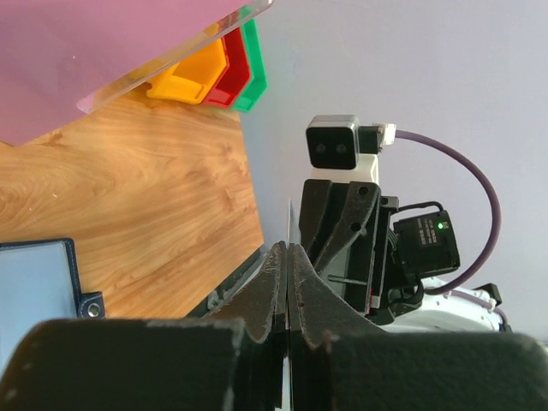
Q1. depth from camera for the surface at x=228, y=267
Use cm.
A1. 58.7 centimetres.

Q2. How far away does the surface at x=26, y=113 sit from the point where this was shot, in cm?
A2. 22.8 centimetres.

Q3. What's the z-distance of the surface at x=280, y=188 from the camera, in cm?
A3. 81.6 centimetres.

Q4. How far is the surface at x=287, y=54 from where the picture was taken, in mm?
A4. 780 millimetres.

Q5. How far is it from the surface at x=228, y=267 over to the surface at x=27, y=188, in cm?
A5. 35.6 centimetres.

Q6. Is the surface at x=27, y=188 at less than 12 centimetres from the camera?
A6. Nope.

